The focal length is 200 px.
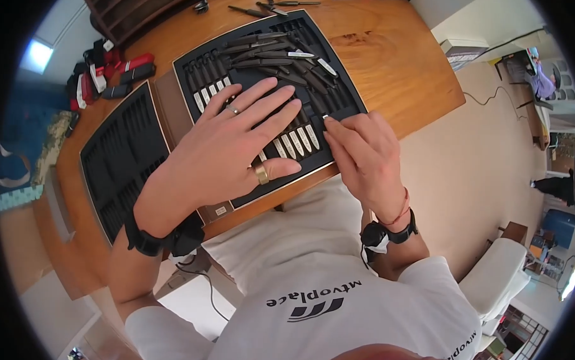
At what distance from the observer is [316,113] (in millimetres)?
245

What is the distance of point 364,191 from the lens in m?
0.216

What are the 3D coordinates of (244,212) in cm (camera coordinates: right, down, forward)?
(-6.0, 4.5, 26.1)

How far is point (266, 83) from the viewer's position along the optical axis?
0.213 metres

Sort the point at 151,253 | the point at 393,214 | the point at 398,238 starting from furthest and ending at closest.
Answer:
the point at 398,238 → the point at 393,214 → the point at 151,253

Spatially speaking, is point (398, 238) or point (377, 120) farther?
point (398, 238)

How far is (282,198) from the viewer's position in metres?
0.264

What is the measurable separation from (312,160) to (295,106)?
0.234 ft

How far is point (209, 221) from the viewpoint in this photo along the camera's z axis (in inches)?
10.18

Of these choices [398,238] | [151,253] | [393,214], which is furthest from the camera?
[398,238]

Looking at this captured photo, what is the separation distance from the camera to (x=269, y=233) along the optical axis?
1.433 feet

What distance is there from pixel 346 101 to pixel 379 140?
9.2 cm

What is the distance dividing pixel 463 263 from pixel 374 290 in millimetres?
1797

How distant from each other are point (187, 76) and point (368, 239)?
1.201ft

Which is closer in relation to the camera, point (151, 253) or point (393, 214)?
point (151, 253)

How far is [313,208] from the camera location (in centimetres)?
44.8

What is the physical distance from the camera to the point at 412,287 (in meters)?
0.207

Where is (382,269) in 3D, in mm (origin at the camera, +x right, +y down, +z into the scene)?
(228, 215, 391)

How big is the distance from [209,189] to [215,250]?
1.196 ft

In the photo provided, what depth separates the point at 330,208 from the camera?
444mm

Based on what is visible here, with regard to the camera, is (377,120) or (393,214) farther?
(393,214)

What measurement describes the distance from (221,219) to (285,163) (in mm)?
129

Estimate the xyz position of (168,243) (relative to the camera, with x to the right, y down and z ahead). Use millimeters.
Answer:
(-141, 74, 189)
